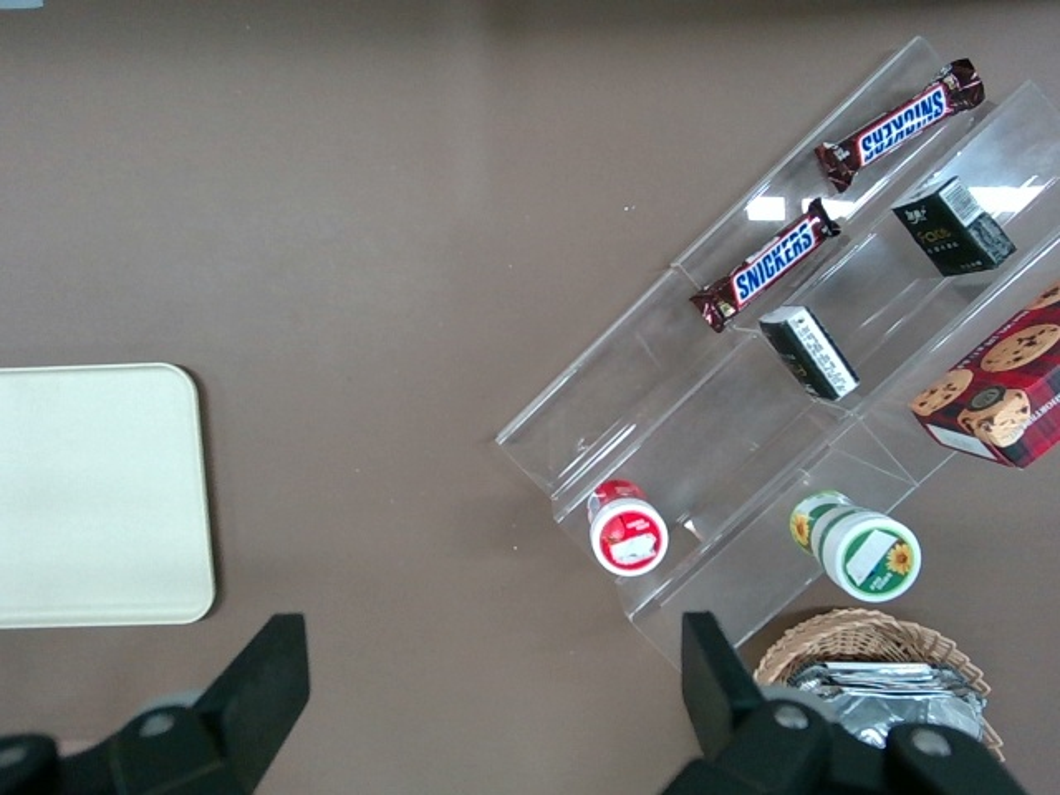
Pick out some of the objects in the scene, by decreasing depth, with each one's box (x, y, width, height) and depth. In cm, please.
wicker basket: [754, 610, 250, 152]; 62.4 cm
clear plastic organizer tray: [499, 40, 561, 622]; 61.5 cm
chocolate bar: [691, 199, 149, 134]; 52.6 cm
small black box: [760, 306, 98, 95]; 45.3 cm
white green lidded bottle: [790, 492, 133, 111]; 38.0 cm

